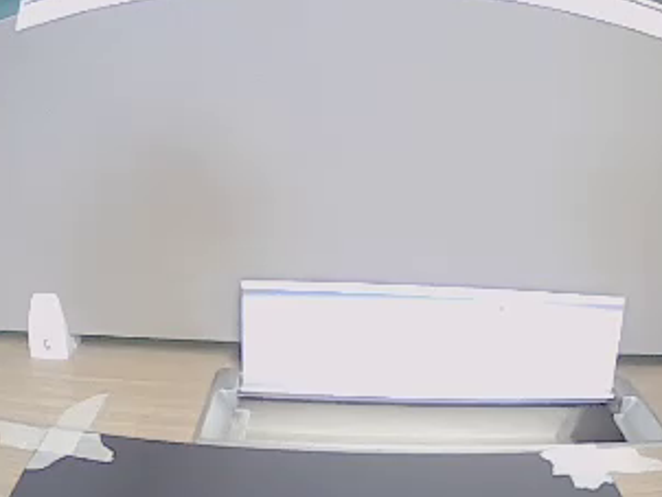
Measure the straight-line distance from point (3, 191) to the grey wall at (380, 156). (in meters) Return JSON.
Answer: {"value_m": 0.344}
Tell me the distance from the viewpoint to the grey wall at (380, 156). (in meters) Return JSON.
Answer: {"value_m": 0.468}
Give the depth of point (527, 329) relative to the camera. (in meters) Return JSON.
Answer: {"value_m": 0.482}
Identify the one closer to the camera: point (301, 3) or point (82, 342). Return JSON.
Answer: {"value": "point (301, 3)"}
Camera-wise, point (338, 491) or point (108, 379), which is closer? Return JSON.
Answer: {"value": "point (338, 491)"}
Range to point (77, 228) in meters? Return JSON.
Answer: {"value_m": 0.486}
